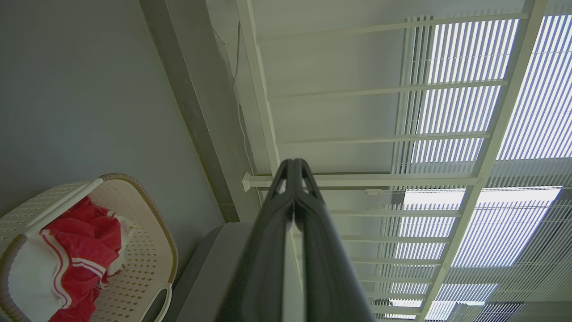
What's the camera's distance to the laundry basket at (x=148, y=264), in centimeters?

46.0

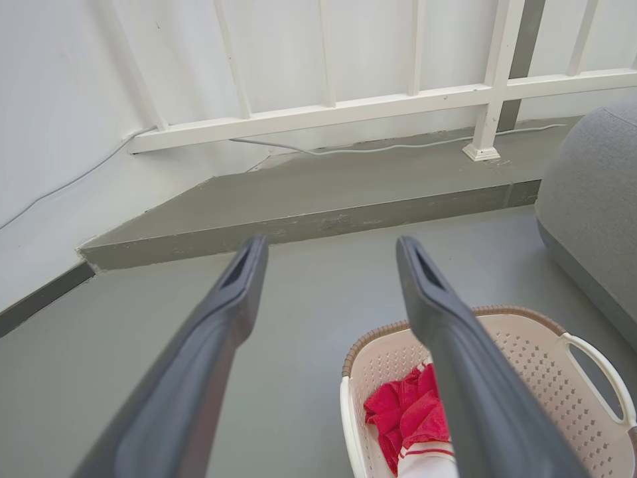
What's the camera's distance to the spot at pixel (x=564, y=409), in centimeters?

38.5

